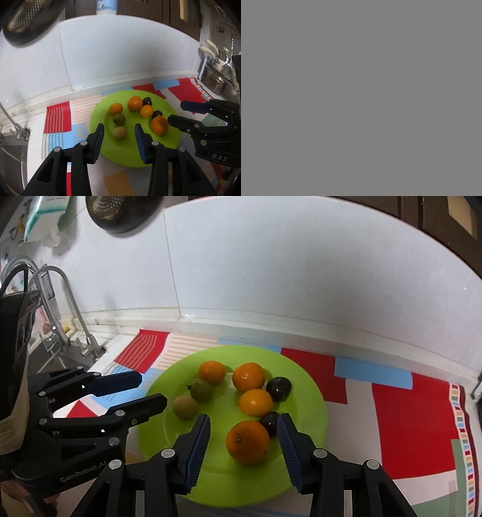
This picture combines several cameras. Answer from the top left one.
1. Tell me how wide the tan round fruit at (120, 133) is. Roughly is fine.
1 inch.
